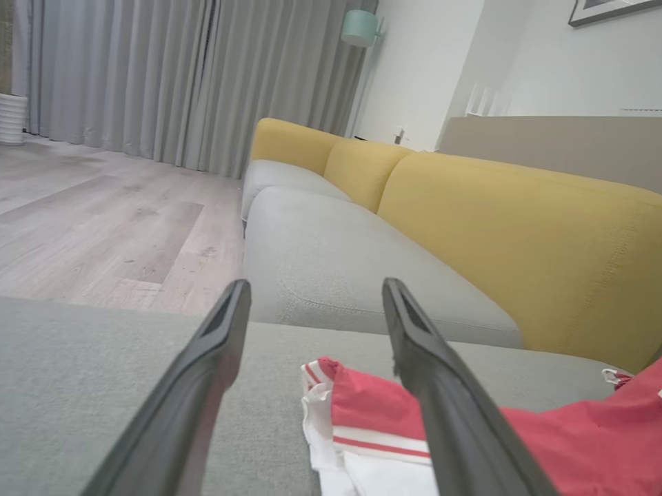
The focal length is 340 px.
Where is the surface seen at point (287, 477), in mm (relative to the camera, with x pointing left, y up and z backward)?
(28, -146, -204)

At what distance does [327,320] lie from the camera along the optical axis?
1.845 ft

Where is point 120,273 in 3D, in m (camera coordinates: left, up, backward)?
(0.715, -0.085, -1.094)

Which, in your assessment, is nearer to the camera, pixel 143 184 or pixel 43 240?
pixel 43 240

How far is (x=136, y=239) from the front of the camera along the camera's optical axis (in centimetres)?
139.0

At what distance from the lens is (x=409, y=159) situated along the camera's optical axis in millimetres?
1547

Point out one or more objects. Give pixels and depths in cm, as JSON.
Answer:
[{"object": "yellow backrest", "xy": [528, 235], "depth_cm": 82.4}, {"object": "garment", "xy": [369, 412], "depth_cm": 23.3}]

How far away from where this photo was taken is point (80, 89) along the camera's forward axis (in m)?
2.914

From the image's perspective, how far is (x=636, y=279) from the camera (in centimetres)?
65.1

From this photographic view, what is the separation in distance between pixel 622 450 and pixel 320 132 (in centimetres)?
272.2

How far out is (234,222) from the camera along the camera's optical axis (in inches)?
79.36

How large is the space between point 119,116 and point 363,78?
234.9 centimetres

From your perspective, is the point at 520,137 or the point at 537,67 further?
the point at 537,67

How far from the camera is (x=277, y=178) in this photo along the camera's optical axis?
1.790 metres

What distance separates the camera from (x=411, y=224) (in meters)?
1.345

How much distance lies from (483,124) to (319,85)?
223.9 cm

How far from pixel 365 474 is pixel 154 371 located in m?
0.182

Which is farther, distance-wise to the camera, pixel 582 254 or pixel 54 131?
pixel 54 131
